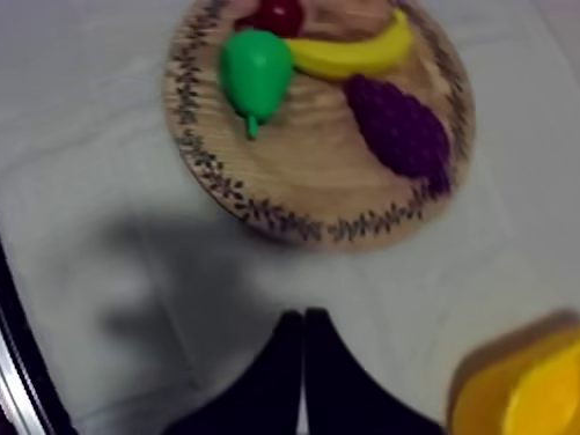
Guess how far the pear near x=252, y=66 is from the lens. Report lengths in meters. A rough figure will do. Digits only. 0.35
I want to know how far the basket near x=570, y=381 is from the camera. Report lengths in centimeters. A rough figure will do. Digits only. 43
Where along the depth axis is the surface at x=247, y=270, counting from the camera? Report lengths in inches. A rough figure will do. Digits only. 15
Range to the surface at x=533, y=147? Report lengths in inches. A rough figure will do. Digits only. 18
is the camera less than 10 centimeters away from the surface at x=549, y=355 No.
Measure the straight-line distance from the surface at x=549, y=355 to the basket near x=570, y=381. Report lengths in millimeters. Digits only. 173
